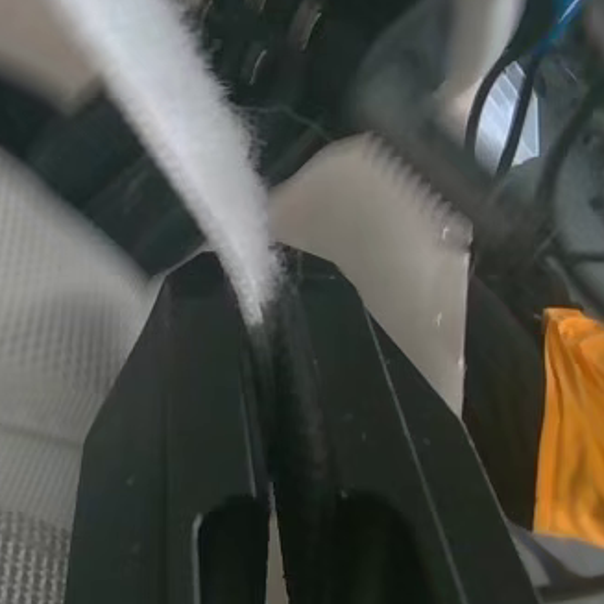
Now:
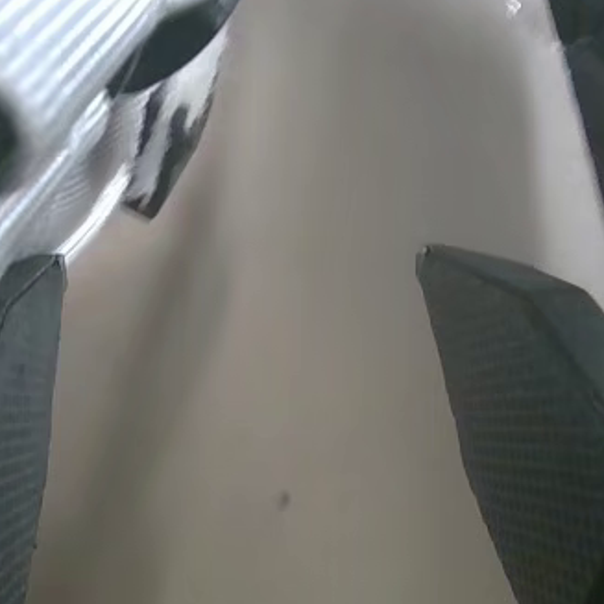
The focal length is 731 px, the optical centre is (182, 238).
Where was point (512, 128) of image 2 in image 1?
hidden
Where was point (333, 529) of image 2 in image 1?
out of view
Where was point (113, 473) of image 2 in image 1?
out of view
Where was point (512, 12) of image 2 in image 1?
[433, 324]
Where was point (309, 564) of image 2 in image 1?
out of view
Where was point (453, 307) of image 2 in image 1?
on the gripper
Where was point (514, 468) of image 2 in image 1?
on the gripper
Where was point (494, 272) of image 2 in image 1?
on the gripper
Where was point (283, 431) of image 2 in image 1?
out of view
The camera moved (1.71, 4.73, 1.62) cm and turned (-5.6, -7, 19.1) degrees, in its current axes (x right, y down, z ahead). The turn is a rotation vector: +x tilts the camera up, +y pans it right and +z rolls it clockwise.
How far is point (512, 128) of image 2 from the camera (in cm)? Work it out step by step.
Match in image 1: hidden, so can't triangulate
Depth by eye ≈ 21.1 cm
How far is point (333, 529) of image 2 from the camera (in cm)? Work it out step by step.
Match in image 1: out of view, so can't triangulate
Depth by eye ≈ 11.7 cm
